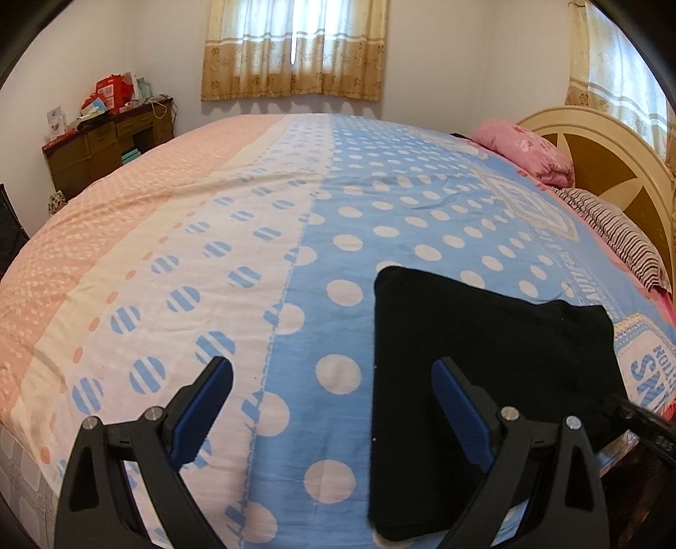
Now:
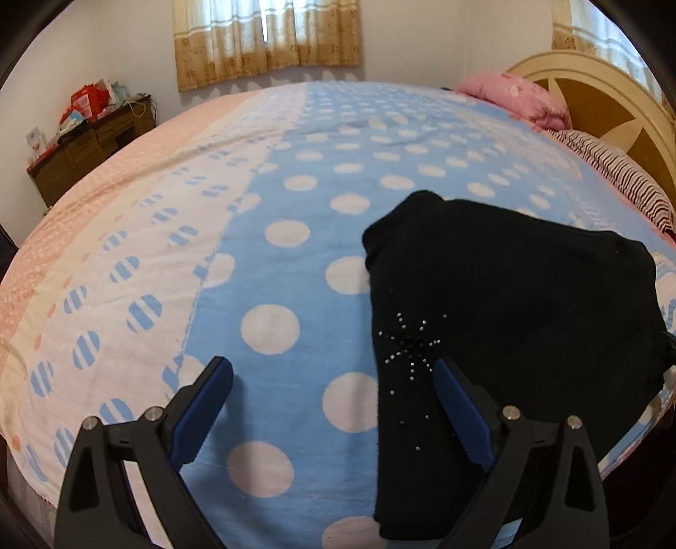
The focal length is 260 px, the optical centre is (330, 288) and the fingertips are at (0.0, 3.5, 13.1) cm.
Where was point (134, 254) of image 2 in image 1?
[192, 284]
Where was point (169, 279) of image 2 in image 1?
[238, 320]
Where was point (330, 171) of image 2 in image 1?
[371, 233]
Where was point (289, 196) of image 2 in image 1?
[340, 254]
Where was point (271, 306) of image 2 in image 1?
[338, 356]
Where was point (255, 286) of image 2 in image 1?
[324, 338]
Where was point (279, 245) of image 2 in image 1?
[339, 303]
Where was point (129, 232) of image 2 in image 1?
[181, 259]
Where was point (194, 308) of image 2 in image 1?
[270, 351]
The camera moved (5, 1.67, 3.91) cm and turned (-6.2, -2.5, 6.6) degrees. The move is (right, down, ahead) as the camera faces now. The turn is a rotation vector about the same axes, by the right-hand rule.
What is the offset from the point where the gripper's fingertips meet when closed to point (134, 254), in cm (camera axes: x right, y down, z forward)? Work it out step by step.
Match in image 1: (192, 284)
Lens distortion: too large to triangulate
Estimated depth ≈ 16.8 cm
Right of the camera ≈ -16.1 cm
Down from the camera ≈ -2.8 cm
Offset = (right, down, depth) - fingertips = (-16.1, -2.8, 16.8) - (0.0, 3.5, 13.1) = (-16.1, -6.3, 3.7) cm
Is that point where the fingertips would close? no
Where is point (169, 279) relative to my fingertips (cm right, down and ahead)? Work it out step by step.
Match in image 1: (238, 320)
Lens distortion: too large to triangulate
Estimated depth ≈ 15.1 cm
Right of the camera ≈ -10.8 cm
Down from the camera ≈ -0.6 cm
Offset = (right, down, depth) - fingertips = (-10.8, -0.6, 15.1) - (0.0, 3.5, 13.1) = (-10.8, -4.1, 2.0) cm
Is that point where the fingertips would close? no
